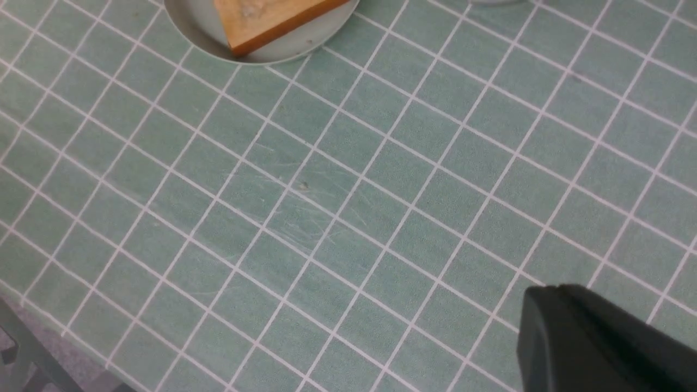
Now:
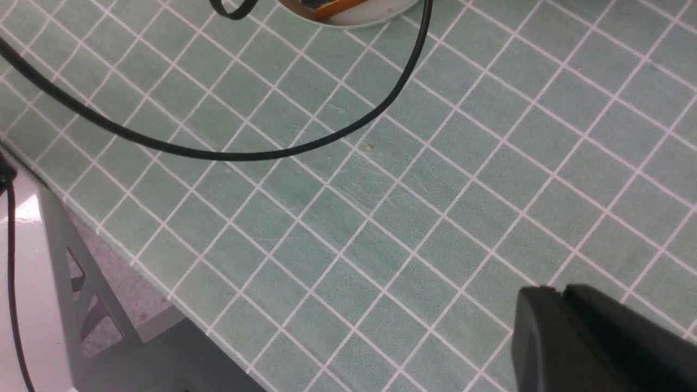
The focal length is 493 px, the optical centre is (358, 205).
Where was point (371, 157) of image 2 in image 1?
[306, 194]
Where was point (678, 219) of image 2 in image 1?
[616, 229]
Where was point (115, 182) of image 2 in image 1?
[36, 247]
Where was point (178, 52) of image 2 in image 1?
[92, 103]
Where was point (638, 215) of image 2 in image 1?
[577, 229]
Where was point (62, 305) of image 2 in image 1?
out of view
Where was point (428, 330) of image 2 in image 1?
[382, 369]
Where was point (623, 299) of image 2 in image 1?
hidden
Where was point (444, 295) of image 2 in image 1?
[394, 331]
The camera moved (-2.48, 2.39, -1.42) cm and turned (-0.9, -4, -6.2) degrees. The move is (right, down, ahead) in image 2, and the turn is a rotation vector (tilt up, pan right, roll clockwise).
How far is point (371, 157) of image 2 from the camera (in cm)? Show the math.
Same point in image 1: (306, 194)
Lens distortion: small
With the camera's turn undone = (306, 194) rotated by (0.9, 4, 6.2) degrees = (342, 183)
Disparity in x = 342 - 371 = -29 px
Pixels from centre = 342 - 358 = -16 px
Depth = (focal length * move right - pixels from centre * move ahead) / disparity = (493 * (-2.48) - (-16) * (-1.42)) / (-29) = (-1222.64 - 22.72) / (-29) = -1245.36 / (-29) = 42.9 cm
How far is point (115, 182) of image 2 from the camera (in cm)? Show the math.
Same point in image 1: (36, 247)
Lens distortion: small
With the camera's turn undone = (36, 247) rotated by (0.9, 4, 6.2) degrees = (81, 206)
Disparity in x = 81 - 115 = -34 px
Pixels from centre = 81 - 358 = -277 px
Depth = (focal length * move right - pixels from centre * move ahead) / disparity = (493 * (-2.48) - (-277) * (-1.42)) / (-34) = (-1222.64 - 393.34) / (-34) = -1615.98 / (-34) = 47.5 cm
